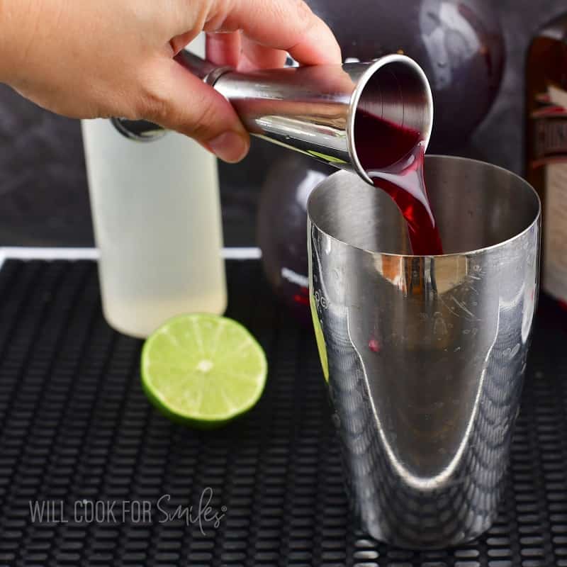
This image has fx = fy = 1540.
the spot at pixel (178, 409) observed depth:
636 mm
straight-line distance the lime half @ (203, 370) to the simple syrup bottle @ (154, 226):
84 mm
the spot at pixel (78, 453) distance from the spot at pixel (45, 139):
221 mm
the simple syrup bottle @ (154, 226) depth:
705 mm
distance from camera to the lime half:
657 mm
proximity winner the spot at pixel (45, 139) vs the spot at pixel (78, 453):
the spot at pixel (78, 453)
range to the spot at pixel (163, 277):
718 mm
3D distance between the spot at pixel (178, 409) and the spot at pixel (163, 277):
101 mm
